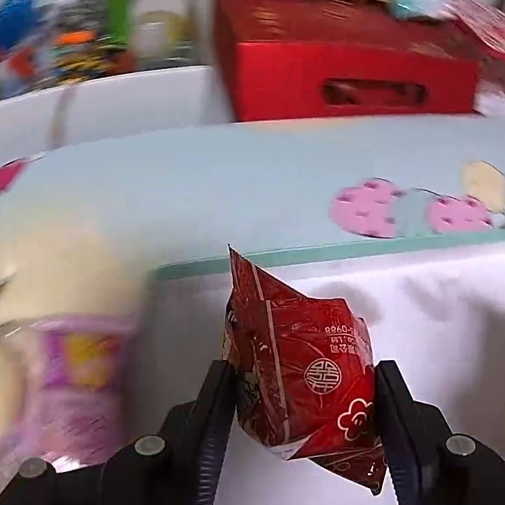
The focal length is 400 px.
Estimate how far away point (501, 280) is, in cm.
29.2
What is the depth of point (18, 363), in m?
0.180
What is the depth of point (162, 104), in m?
0.345
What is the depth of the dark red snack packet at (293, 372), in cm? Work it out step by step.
Real size ≈ 3.8 cm
Edges: (242, 379), (372, 363)
Size in the image = √((372 − 242)² + (379 − 363)²) = 131 px
Depth = focal length × real size ÷ size in the image = 400 × 3.8 ÷ 131 = 11.6 cm
